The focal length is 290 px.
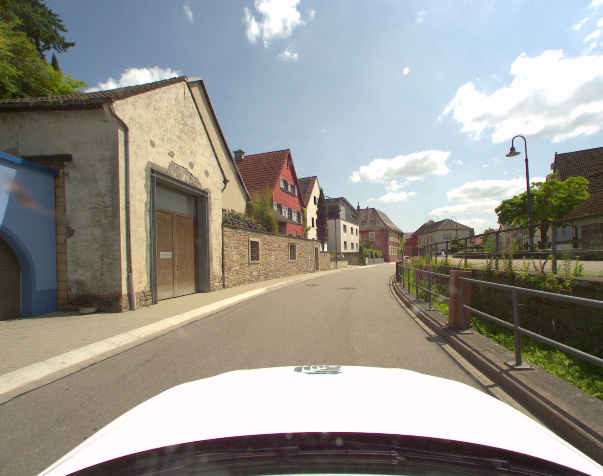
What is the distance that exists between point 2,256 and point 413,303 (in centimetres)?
1062

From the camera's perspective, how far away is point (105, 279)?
794 cm

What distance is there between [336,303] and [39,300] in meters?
8.07

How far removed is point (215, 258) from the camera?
12.9 metres

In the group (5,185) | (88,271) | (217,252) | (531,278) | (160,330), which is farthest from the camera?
(217,252)

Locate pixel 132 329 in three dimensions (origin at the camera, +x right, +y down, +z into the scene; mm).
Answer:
(-3497, 1884, 6079)

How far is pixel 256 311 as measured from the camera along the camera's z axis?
8305 millimetres

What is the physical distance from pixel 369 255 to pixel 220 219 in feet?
124

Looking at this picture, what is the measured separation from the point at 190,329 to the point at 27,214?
202 inches

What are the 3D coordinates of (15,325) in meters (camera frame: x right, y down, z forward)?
(-6.19, 1.89, 6.47)

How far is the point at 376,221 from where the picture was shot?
64.3 metres

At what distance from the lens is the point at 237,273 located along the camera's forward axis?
14.6 m

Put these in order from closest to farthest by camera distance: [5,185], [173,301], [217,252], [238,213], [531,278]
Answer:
1. [531,278]
2. [5,185]
3. [173,301]
4. [217,252]
5. [238,213]

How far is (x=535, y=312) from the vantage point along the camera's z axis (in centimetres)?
513

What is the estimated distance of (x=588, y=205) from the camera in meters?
17.6

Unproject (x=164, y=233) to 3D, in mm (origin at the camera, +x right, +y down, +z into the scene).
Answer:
(-4751, -147, 10399)

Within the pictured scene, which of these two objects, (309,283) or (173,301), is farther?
(309,283)

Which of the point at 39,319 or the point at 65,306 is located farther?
the point at 65,306

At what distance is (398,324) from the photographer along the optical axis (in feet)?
20.7

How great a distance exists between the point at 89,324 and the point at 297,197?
2498 cm

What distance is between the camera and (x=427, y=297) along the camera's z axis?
8.22 meters

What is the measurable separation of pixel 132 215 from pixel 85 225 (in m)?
1.13

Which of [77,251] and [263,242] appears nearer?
[77,251]
